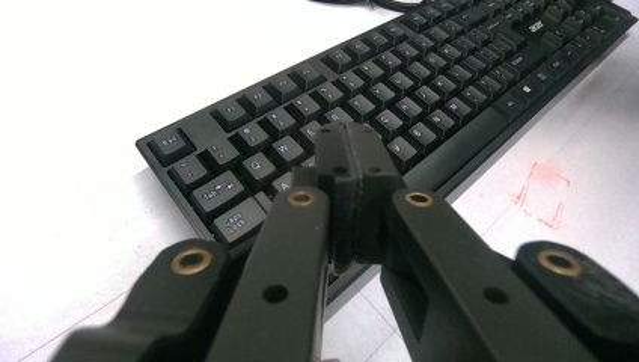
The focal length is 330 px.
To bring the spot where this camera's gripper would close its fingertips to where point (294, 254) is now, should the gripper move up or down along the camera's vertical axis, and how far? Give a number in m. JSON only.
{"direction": "down", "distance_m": 0.018}

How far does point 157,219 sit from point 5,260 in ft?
0.21

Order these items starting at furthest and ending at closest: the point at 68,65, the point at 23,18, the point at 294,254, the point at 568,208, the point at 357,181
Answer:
the point at 23,18 > the point at 68,65 > the point at 568,208 > the point at 357,181 > the point at 294,254

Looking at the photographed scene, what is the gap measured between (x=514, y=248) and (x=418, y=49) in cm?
15.0

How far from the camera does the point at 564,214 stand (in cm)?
19.6

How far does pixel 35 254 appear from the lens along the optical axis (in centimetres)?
15.1

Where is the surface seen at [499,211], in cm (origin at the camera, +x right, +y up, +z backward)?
(10.6, -1.8, -19.2)

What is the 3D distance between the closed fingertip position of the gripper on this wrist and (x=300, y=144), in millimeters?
80

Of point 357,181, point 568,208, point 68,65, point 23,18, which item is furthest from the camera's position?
point 23,18

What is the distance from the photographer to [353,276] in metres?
0.15

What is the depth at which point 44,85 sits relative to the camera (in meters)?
0.21

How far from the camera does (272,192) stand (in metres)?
0.16

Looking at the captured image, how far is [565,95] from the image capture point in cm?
25.9

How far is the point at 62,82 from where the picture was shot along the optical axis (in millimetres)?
213

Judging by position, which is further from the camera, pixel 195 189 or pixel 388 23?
pixel 388 23

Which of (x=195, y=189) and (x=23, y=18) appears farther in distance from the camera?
(x=23, y=18)

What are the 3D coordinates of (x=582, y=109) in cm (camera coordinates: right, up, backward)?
(20.5, 5.6, -25.3)

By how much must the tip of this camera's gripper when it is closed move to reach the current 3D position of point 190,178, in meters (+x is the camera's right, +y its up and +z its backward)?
(-0.068, -0.003, -0.052)

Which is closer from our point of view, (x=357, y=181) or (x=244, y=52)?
(x=357, y=181)

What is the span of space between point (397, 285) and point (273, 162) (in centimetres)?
11.1

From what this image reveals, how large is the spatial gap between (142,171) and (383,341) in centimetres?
15.4

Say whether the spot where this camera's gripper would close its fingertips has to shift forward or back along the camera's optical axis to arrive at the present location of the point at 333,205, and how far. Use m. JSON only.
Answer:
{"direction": "back", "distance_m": 0.023}

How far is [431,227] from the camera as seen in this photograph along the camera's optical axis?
0.07 metres

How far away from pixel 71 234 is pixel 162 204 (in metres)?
0.04

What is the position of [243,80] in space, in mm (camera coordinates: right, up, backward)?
(-54, 71, -231)

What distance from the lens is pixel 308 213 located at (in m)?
0.07

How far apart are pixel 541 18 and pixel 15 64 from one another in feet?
1.35
